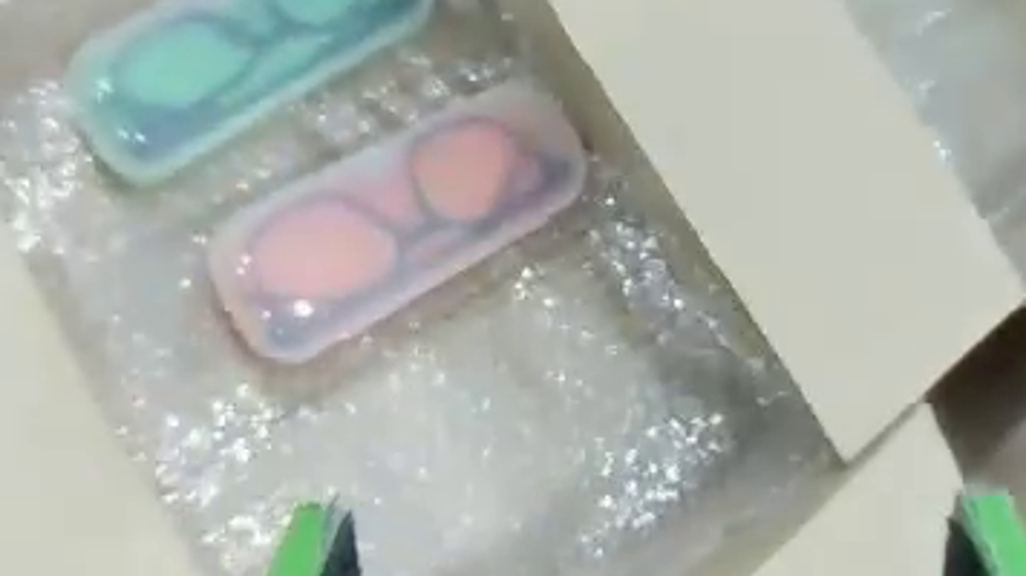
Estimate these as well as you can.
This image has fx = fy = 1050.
**Question:** How much is the width of the pale pink case in inches? Answer in JSON.
**Answer:** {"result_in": 2.6}

**Question:** What is the maximum extent of the pale pink case in inches? Answer in JSON.
**Answer:** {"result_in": 6.5}

**Question:** Tell me the distance between the camera and the pale pink case. Report lengths in inches. Answer in JSON.
**Answer:** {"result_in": 16.6}

